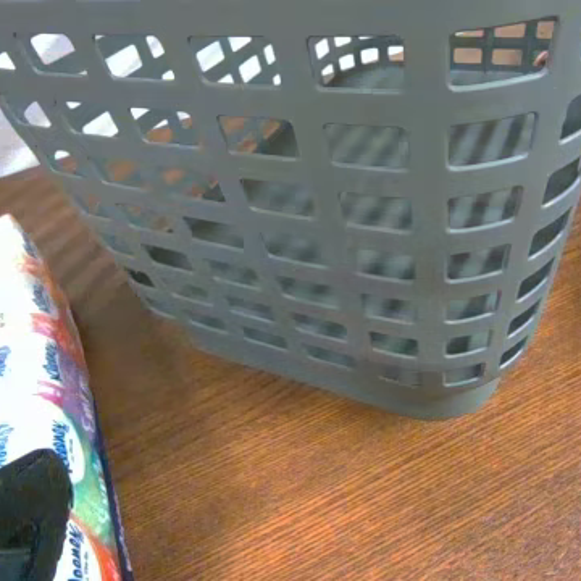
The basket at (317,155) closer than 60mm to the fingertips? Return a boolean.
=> false
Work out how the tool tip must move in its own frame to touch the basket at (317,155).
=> left 8mm; up 41mm; forward 85mm
